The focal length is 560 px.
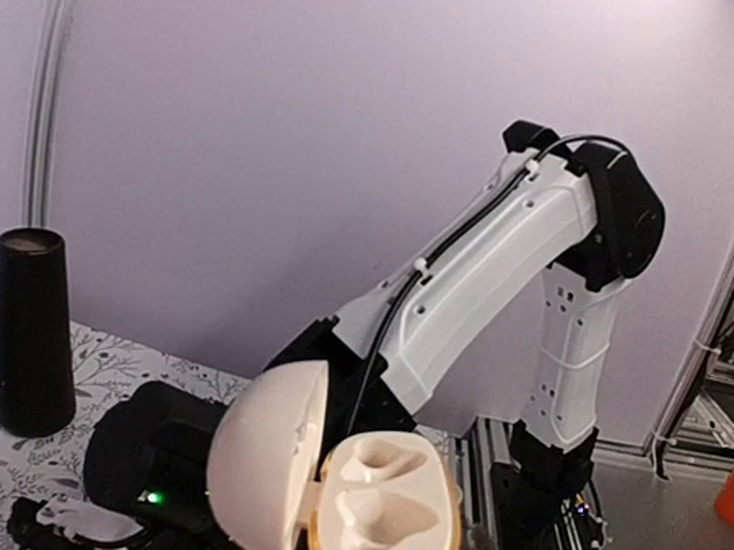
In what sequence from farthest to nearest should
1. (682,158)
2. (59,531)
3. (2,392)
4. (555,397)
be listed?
(682,158) → (2,392) → (555,397) → (59,531)

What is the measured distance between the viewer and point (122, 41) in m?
0.685

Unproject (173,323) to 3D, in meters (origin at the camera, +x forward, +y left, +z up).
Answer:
(0.799, 0.291, -0.072)

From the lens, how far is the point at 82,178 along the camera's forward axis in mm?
752

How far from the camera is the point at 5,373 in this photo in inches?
19.01

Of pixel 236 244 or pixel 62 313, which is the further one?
pixel 236 244

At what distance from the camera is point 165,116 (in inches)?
27.90

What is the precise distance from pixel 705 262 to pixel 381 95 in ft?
1.623

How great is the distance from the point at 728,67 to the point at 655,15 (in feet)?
0.407

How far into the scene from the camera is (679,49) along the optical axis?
0.594 metres

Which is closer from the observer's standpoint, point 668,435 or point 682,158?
point 682,158

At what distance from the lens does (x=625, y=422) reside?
75.5 cm

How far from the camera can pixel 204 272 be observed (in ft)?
2.520

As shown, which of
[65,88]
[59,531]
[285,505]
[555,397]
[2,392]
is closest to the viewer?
[285,505]

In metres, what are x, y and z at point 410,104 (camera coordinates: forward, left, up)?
(0.665, -0.054, 0.211)

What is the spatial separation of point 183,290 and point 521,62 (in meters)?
0.559

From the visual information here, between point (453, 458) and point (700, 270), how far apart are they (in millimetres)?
427

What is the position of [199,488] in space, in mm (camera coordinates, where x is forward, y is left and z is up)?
(251, 83, -105)

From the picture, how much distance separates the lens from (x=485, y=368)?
76.2 cm

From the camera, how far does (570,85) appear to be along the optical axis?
0.631 metres

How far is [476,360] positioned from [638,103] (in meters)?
0.412

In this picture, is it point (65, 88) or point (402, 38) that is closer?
point (402, 38)

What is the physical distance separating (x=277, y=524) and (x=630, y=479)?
772 millimetres
